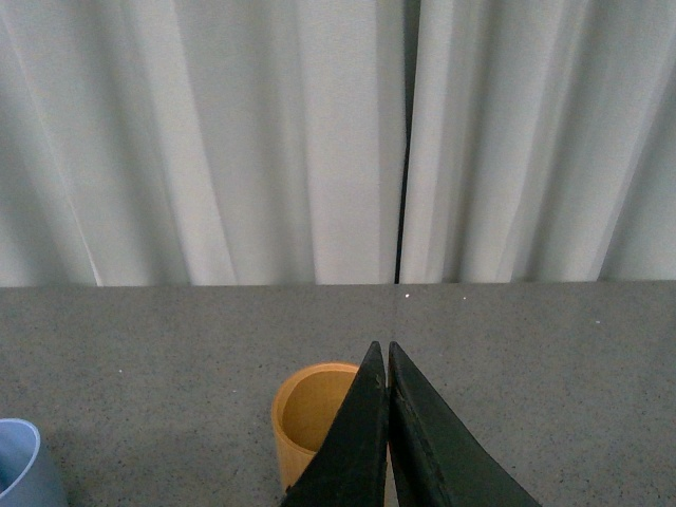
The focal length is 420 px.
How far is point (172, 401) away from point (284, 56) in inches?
16.69

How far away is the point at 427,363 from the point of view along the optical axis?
0.502m

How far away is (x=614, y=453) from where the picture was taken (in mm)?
391

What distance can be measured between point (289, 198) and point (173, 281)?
0.255 metres

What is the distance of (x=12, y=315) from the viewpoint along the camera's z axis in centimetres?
60.5

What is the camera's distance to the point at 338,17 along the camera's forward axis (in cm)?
46.0

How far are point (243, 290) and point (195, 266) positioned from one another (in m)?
0.087

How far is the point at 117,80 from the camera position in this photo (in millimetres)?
513

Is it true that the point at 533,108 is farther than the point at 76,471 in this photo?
Yes

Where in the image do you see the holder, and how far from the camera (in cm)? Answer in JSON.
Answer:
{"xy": [305, 417], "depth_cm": 32.2}

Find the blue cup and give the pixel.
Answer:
(24, 465)

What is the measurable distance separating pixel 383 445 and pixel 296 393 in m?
0.248

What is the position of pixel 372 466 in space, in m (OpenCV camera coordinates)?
(0.005, 0.031, 0.063)

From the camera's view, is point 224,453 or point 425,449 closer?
point 425,449

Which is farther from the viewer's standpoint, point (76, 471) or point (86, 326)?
point (86, 326)

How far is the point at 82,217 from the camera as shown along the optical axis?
1.937 ft

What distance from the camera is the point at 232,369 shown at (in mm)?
499

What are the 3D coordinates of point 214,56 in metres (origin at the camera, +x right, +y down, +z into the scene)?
(-0.142, -0.233, 0.481)

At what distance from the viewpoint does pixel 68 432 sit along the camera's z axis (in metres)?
0.422
